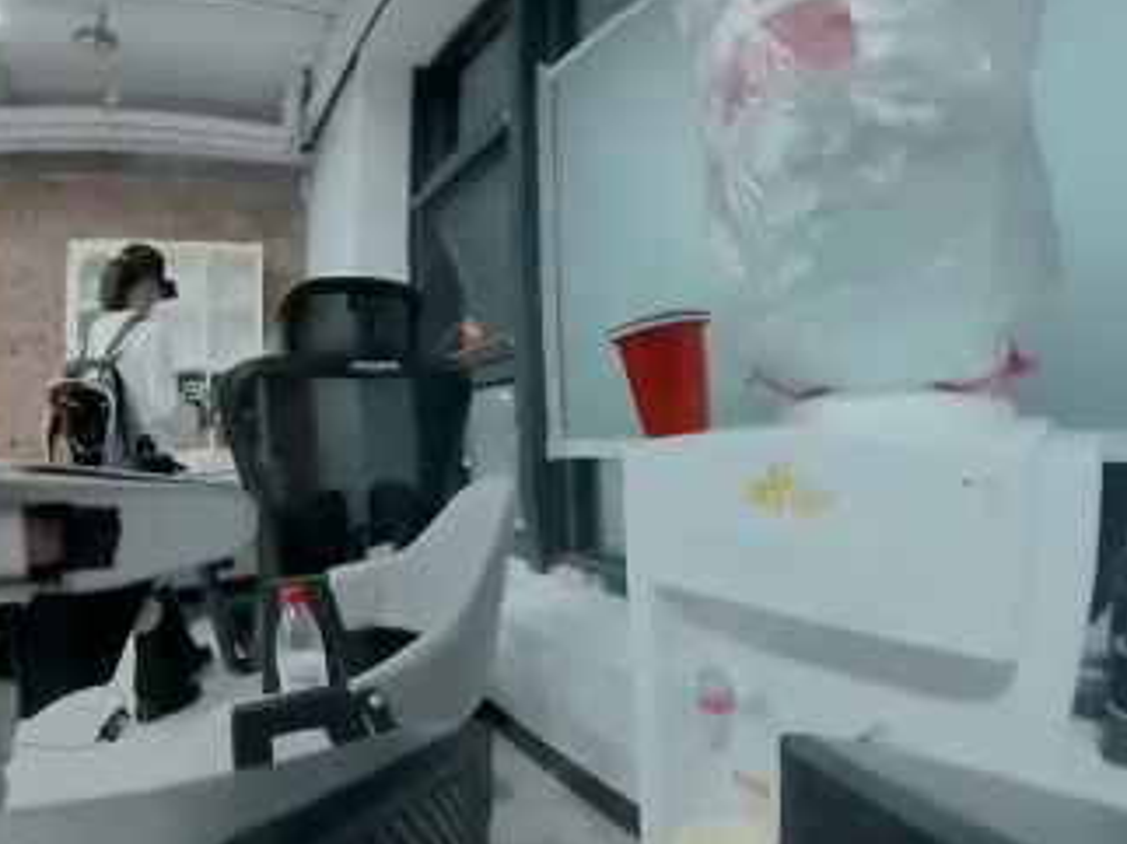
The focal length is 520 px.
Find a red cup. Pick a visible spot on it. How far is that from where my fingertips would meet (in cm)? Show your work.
Where the fingertips would meet: at (603, 725), depth ≈ 10.7 cm
Red cup: at (663, 351), depth ≈ 34.4 cm
Forward = object depth - fingertip depth = 34.4 - 10.7 = 23.7 cm
Right of the fingertips ≈ 2.5 cm
Down from the fingertips ≈ -13.7 cm
Straight-line distance = √(forward² + right² + down²) = √(23.7² + 2.5² + (-13.7)²) = 27.5 cm
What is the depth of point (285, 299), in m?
0.815
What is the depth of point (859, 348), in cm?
33.4
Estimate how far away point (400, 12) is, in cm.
164.5
